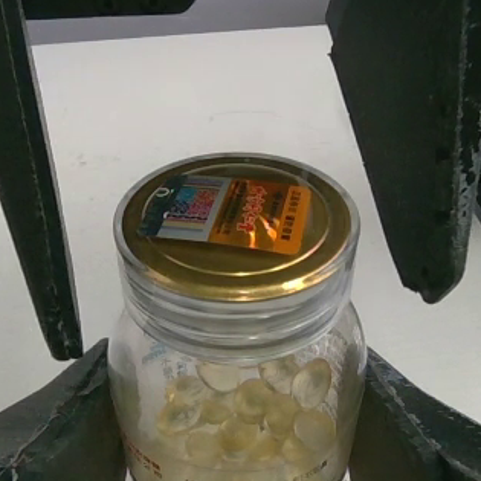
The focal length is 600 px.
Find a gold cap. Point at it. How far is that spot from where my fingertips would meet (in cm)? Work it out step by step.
Where the fingertips would meet: at (240, 356), depth ~ 14.9 cm
Gold cap: at (295, 243), depth ~ 8.9 cm
Ahead = object depth - fingertip depth = 8.9 - 14.9 = -6.0 cm
Right of the fingertips ~ 0.8 cm
Down from the fingertips ~ -2.4 cm
Total distance = sqrt(ahead**2 + right**2 + down**2) = sqrt((-6.0)**2 + 0.8**2 + (-2.4)**2) = 6.5 cm
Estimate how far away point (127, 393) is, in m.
0.108
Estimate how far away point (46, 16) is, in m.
0.131
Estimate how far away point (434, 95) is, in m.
0.097
